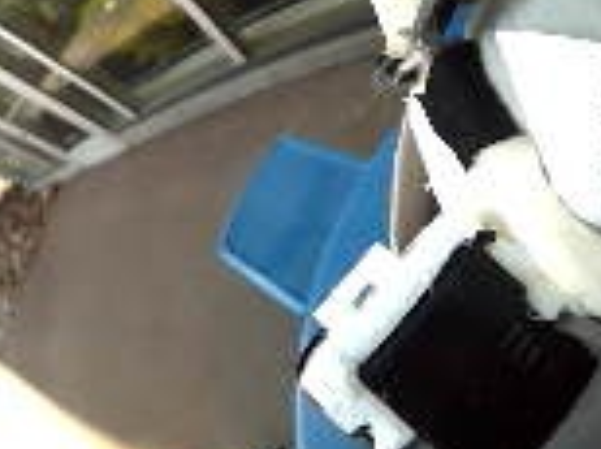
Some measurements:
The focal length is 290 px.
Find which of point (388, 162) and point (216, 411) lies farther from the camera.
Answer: point (216, 411)
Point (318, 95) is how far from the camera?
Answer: 1.56 m
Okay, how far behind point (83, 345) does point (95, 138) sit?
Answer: 0.41 m
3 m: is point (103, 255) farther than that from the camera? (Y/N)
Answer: N
